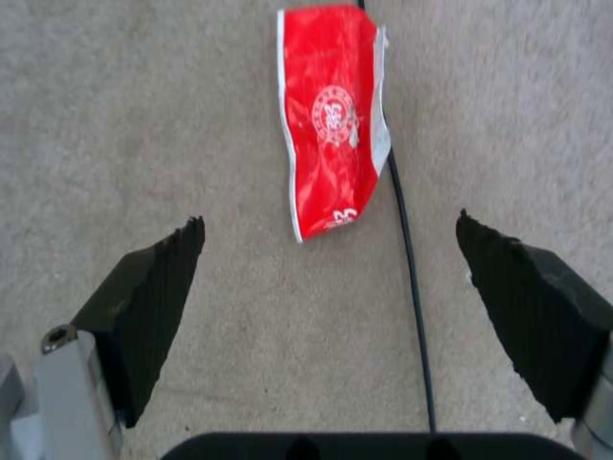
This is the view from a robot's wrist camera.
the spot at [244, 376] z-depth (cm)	27.9
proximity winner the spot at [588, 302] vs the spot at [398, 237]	spot at [588, 302]
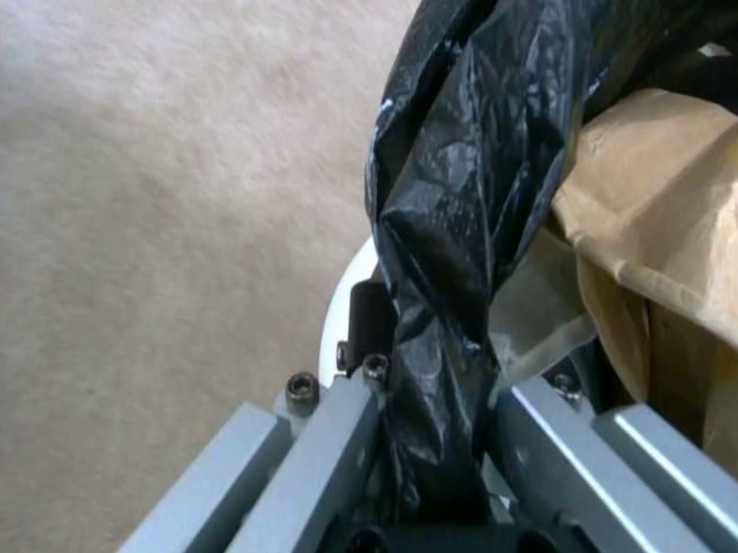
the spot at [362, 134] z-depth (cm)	65.1
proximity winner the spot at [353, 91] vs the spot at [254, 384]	spot at [254, 384]
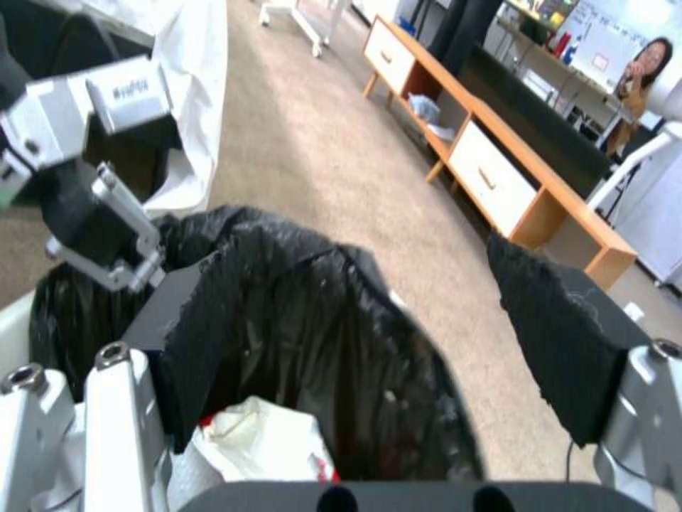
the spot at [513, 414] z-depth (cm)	103.5
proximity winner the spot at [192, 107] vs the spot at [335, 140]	spot at [192, 107]
